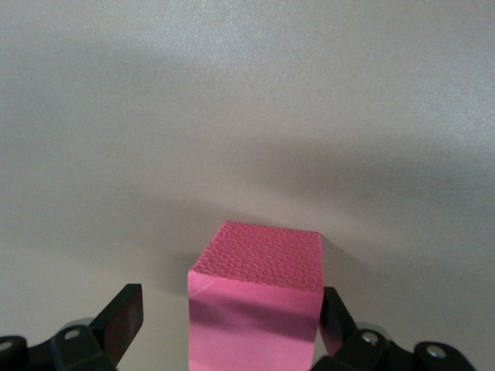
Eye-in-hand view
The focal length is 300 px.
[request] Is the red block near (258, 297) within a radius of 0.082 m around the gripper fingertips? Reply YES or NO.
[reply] YES
